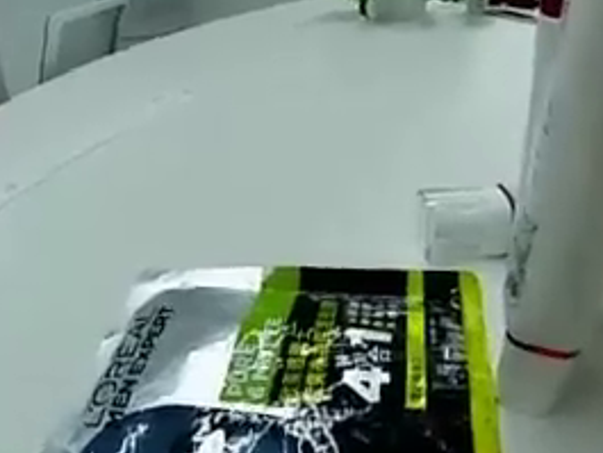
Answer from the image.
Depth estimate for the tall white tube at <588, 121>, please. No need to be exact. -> 3 in
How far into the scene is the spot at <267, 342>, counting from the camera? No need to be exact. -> 7 in
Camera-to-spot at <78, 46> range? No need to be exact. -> 43 in
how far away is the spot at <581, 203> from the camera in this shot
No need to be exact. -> 4 in
